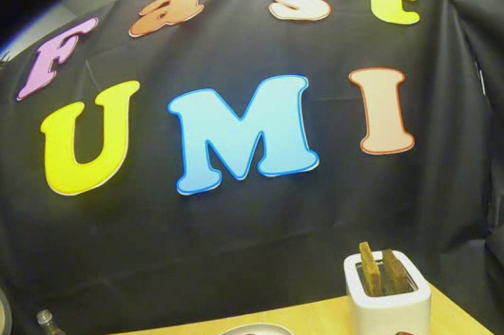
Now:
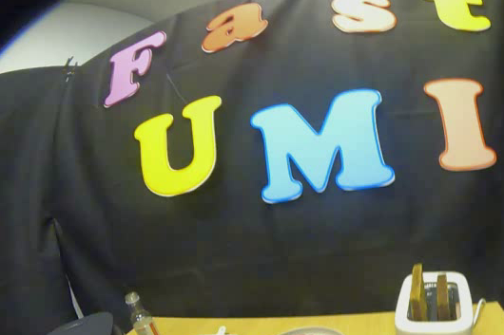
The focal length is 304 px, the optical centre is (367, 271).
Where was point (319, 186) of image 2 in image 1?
[239, 174]
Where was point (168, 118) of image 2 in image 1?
[79, 106]
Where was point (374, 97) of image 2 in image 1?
[300, 82]
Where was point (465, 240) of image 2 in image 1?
[385, 223]
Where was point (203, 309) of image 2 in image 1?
[118, 323]
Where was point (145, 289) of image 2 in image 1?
[55, 307]
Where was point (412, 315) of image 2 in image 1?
[371, 291]
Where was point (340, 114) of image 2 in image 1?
[265, 99]
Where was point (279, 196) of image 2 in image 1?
[195, 187]
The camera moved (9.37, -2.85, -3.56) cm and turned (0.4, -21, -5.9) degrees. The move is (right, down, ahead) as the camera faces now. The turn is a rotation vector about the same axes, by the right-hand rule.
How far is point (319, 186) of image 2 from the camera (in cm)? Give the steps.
In image 1: (239, 174)
Lens distortion: too large to triangulate
Depth ≈ 72.7 cm
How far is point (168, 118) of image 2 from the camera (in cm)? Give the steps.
In image 1: (79, 106)
Lens distortion: too large to triangulate
Depth ≈ 62.6 cm
